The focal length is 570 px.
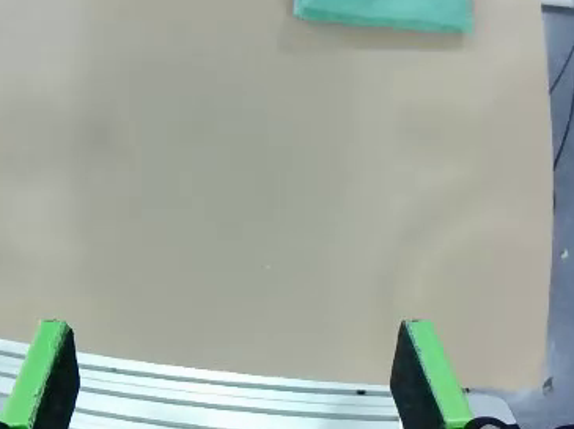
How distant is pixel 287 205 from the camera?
21.22 inches

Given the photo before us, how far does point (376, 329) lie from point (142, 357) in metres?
0.228

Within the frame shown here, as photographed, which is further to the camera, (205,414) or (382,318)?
(205,414)

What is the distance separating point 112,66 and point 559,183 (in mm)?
1207

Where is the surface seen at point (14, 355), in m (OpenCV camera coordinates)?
(-0.364, 0.198, 0.698)

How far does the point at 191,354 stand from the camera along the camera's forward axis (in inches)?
21.05

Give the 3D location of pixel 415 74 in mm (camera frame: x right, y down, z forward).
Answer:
(128, -135, 538)

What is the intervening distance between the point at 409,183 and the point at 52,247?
36.5 centimetres

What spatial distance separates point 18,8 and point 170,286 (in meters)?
0.376

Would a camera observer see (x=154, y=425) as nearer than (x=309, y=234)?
No

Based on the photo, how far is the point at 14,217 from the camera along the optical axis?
1.852ft

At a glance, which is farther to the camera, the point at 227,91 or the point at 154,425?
the point at 154,425

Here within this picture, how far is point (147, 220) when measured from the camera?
0.550 meters

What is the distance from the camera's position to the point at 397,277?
1.716 feet

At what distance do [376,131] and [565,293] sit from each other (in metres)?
1.068

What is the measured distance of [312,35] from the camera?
552mm

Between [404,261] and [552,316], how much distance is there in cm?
102.8

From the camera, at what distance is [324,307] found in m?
0.527

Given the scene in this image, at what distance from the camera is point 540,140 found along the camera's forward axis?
52.1 centimetres

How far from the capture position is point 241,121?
55.0 cm

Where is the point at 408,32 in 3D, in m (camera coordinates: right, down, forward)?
(0.124, -0.180, 0.543)
